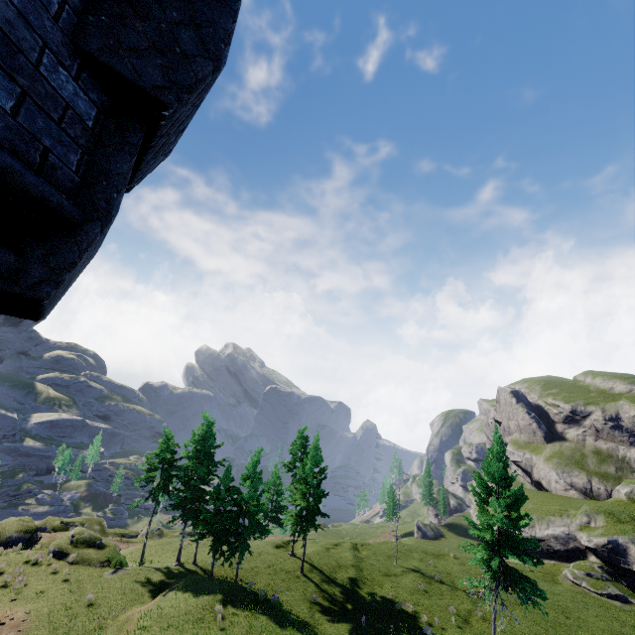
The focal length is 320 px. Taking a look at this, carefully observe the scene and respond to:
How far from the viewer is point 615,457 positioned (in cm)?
5569

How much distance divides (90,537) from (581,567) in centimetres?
5437

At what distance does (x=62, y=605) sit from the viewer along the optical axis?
22688 mm

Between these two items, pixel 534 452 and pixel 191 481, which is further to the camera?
pixel 534 452

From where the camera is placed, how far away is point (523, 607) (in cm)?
3053

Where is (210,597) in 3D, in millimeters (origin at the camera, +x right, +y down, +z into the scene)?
(-7590, 19946, 22594)

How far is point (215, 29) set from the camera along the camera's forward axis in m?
2.31

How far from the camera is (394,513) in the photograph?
7650cm

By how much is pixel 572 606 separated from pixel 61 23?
5041 cm

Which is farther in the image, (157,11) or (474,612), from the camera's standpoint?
(474,612)

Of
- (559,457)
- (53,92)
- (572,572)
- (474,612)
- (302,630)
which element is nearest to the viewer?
(53,92)

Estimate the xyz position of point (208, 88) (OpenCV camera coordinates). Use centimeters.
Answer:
(-85, -179, 248)

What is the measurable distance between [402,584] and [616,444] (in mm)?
51155

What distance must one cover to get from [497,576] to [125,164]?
30.6 meters

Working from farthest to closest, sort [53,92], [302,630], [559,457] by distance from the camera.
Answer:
[559,457] > [302,630] > [53,92]

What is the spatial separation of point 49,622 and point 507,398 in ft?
265

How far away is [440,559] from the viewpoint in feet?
130

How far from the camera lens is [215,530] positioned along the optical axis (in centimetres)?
2814

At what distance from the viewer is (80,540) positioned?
98.2ft

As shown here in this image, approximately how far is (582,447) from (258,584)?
206 feet

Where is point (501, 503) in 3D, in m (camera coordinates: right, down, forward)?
(12.99, 13.13, 22.41)

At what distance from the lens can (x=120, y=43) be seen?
1867 millimetres

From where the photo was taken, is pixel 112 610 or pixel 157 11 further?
pixel 112 610
